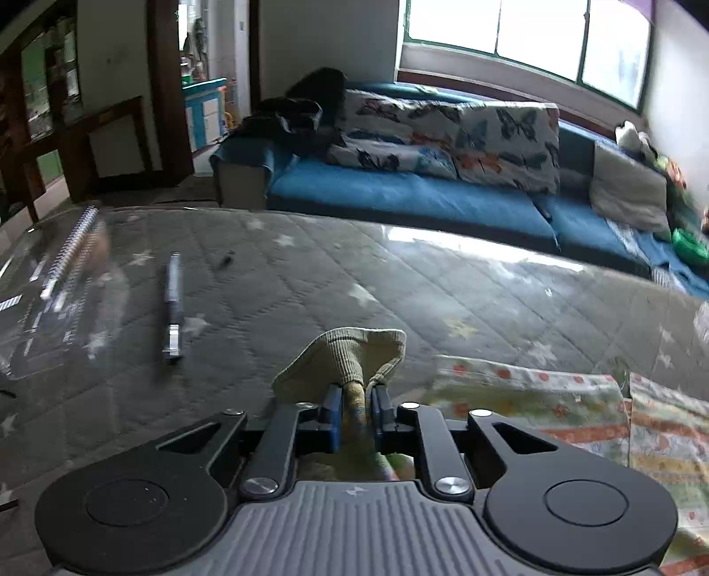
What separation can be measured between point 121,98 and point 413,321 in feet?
8.664

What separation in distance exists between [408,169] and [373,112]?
1.207 ft

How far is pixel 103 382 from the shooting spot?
7.38 inches

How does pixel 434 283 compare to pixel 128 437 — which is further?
pixel 434 283

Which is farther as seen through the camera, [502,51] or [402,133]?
[502,51]

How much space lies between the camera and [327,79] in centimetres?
130.0

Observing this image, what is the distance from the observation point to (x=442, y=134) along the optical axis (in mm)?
1369

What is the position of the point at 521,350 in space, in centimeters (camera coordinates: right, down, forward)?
(12.9, 3.0, 23.4)

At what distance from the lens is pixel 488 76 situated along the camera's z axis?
1.699 m

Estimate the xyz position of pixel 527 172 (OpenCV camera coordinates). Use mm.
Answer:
(841, -687, 1356)

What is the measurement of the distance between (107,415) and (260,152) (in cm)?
108.6

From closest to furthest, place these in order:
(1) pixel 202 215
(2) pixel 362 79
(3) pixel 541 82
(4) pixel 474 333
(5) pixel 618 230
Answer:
(4) pixel 474 333, (1) pixel 202 215, (5) pixel 618 230, (2) pixel 362 79, (3) pixel 541 82

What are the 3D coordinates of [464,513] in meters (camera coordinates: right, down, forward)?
(0.020, 0.038, 0.051)

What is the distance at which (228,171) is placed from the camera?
105.7 cm

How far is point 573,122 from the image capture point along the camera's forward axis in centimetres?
152.3

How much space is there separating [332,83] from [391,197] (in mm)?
757

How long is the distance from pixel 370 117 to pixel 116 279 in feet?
4.801

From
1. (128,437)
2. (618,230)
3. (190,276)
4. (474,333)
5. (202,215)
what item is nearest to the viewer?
(128,437)

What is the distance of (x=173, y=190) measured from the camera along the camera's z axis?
6.494 ft

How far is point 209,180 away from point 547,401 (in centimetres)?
243.9

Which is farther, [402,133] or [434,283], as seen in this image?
[402,133]

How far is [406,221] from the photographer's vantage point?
1083 mm

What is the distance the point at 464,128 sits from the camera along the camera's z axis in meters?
1.343
